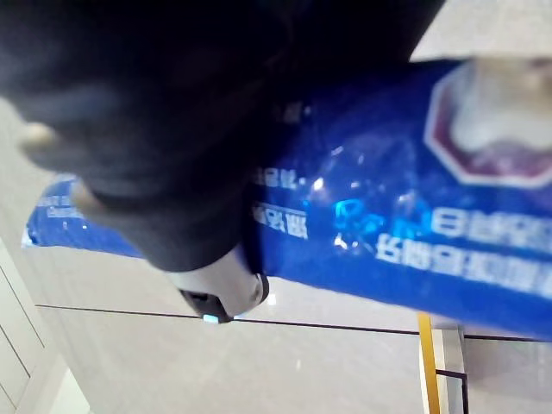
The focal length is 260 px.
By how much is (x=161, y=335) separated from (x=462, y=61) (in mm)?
779

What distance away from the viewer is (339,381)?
20.53 inches

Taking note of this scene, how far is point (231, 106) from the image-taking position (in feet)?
0.198

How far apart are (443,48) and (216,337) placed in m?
0.659

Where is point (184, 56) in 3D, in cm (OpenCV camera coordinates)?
(-1.5, -3.0, 4.9)

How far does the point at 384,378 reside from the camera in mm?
481

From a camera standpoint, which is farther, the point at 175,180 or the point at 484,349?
the point at 484,349

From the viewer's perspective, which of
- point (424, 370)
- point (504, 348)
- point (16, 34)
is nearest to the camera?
point (16, 34)

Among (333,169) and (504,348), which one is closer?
(333,169)

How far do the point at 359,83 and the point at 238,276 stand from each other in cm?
6.6

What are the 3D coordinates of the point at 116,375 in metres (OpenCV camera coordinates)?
(-0.475, 0.501, 0.827)

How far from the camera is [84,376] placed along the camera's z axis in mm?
917

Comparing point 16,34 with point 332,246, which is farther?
point 332,246

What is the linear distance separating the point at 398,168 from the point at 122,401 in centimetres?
114.5

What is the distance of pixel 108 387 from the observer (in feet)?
2.866

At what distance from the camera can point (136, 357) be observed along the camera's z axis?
2.471 ft

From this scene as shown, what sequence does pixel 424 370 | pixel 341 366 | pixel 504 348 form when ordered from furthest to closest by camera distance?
pixel 341 366 > pixel 504 348 > pixel 424 370

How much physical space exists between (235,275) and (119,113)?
57mm

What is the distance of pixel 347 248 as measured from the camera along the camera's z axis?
66 millimetres

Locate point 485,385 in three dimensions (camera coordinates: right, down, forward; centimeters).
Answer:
(35.0, 27.1, 41.3)

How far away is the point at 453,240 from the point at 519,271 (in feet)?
0.039

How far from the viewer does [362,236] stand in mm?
63

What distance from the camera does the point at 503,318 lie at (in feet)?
0.176
